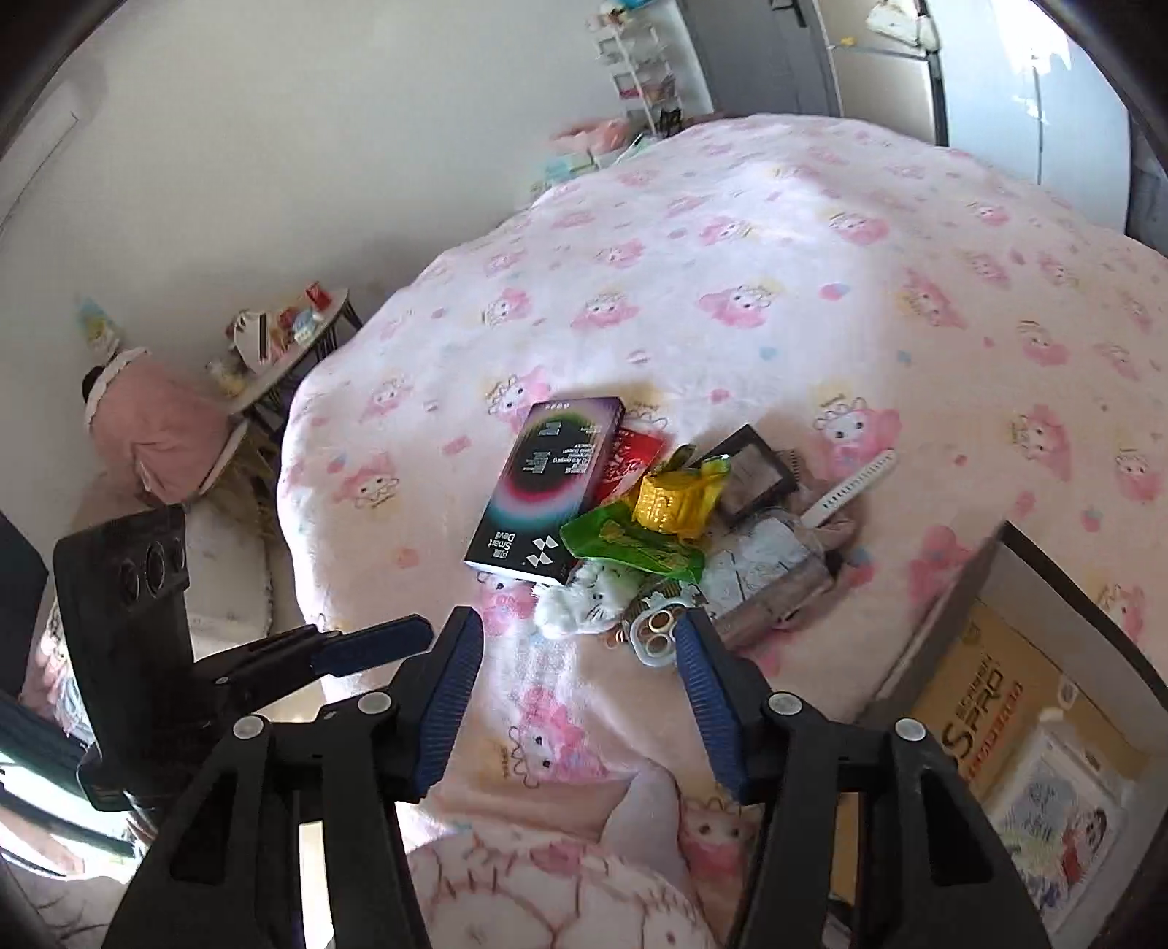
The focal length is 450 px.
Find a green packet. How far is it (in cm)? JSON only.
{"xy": [631, 544], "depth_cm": 33.7}
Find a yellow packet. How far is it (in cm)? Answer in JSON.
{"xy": [668, 500], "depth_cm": 33.6}
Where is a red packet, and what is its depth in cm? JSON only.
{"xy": [629, 456], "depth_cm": 39.4}
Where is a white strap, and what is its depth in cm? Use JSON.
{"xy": [850, 489], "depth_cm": 30.3}
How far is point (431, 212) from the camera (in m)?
1.676
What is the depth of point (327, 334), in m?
1.271
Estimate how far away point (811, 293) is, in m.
0.410
